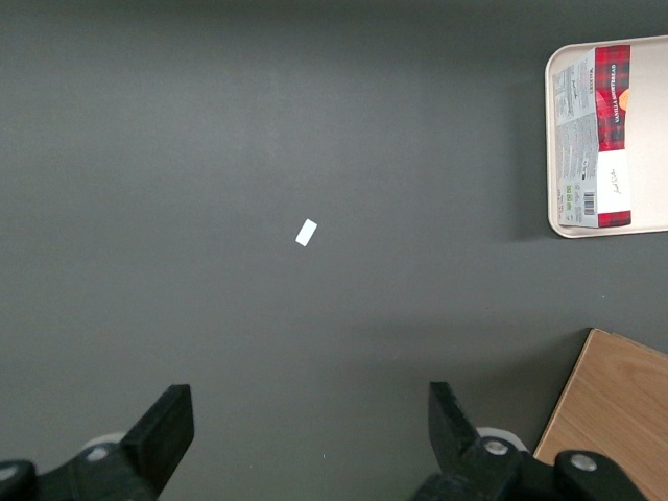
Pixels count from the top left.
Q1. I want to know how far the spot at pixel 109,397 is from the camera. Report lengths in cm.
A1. 62.5

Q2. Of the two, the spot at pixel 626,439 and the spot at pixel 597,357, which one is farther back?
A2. spot at pixel 597,357

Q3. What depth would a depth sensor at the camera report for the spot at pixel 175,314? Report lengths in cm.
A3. 61.0

